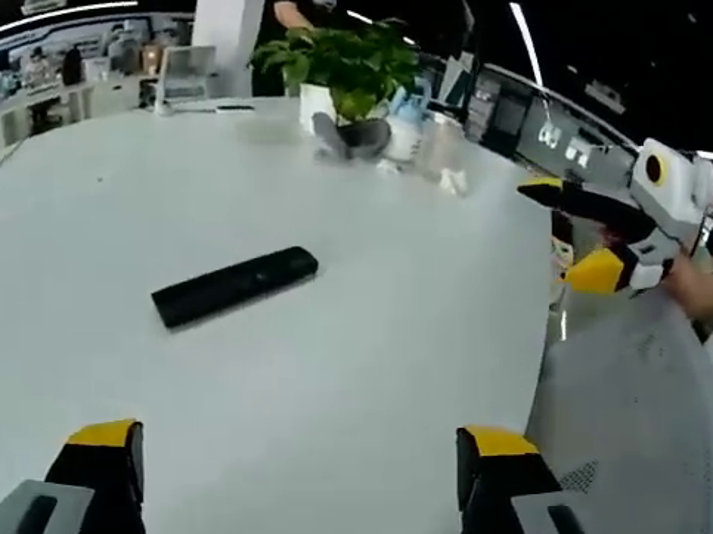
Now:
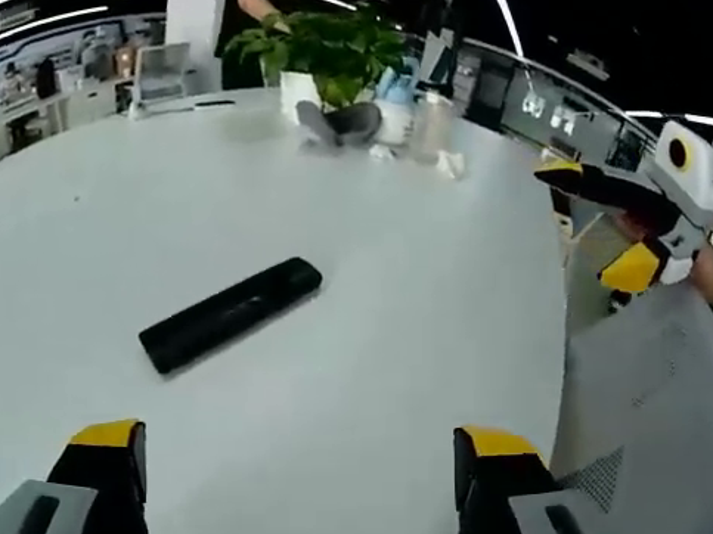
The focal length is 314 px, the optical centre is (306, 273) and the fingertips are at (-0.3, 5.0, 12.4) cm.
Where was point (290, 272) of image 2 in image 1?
[290, 258]
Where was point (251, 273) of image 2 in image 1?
[256, 256]
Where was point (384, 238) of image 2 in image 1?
[381, 240]
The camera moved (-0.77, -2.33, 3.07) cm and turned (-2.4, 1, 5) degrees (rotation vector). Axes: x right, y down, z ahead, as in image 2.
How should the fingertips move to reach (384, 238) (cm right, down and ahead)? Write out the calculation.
Same point in image 1: (381, 240)
Lens distortion: small
Without the rotation = (381, 240) rotated by (2.4, -1, -5) degrees = (372, 221)
Parallax in y = 221 - 238 = -17 px
Pixels from centre = 221 - 273 = -52 px
Depth = (focal length * move down - pixels from centre * move ahead) / parallax = (314 * (-2.33) - (-52) * 3.07) / (-17) = (-731.62 - (-159.64)) / (-17) = -571.98 / (-17) = 33.6 cm
Right of the camera: about 8.5 cm
Down from the camera: about -3.9 cm
From the fingertips = (right, down, depth) - fingertips = (8.5, -3.9, 33.6) - (-0.3, 5.0, 12.4) = (8.8, -8.9, 21.2) cm
Between the fingers? no
